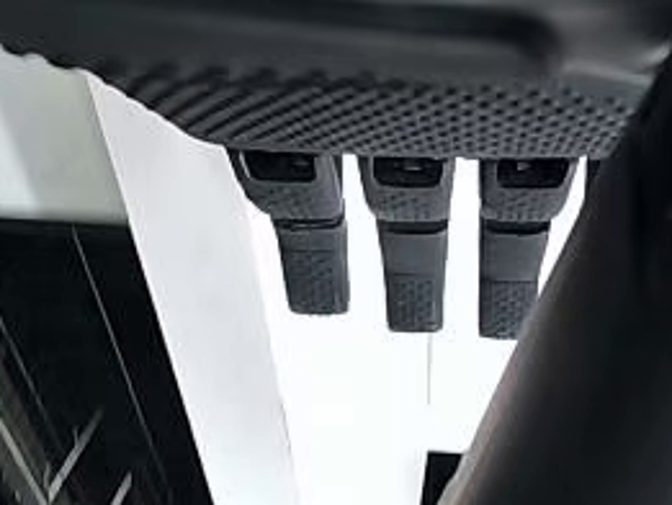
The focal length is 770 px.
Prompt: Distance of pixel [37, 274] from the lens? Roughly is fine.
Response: 327mm

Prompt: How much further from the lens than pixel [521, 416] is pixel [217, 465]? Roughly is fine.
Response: 251mm

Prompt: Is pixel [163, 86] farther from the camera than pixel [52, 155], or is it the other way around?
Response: Pixel [52, 155]

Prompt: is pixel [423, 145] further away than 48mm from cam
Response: Yes

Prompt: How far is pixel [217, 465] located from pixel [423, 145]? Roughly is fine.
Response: 249mm

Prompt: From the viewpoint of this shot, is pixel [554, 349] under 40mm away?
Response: No

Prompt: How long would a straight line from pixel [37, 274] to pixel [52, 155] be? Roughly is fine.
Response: 59mm

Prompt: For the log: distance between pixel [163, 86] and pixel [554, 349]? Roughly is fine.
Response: 51mm

